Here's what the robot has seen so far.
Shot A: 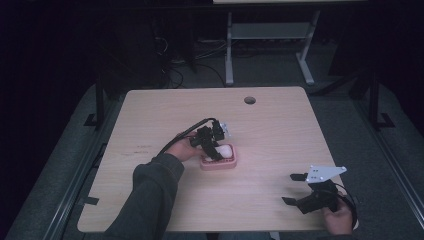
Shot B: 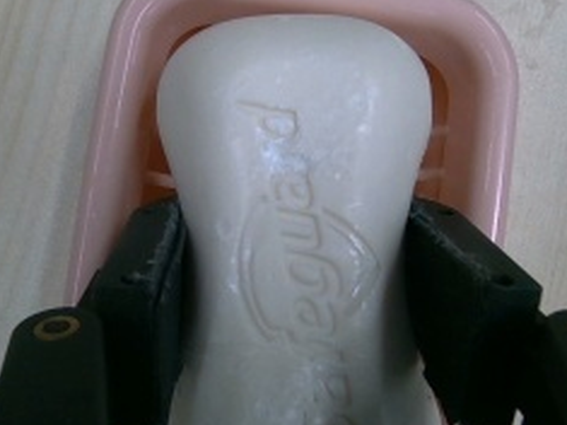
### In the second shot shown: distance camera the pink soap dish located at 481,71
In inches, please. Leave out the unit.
4.3

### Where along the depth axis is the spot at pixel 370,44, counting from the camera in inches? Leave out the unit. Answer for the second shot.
3.2

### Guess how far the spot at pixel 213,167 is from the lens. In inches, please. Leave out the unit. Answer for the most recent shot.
3.0

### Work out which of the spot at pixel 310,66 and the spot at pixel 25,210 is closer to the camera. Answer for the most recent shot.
spot at pixel 310,66

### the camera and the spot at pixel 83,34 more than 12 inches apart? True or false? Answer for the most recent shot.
False

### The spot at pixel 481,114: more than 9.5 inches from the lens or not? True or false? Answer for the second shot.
False

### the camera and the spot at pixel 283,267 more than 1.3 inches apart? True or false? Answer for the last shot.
True

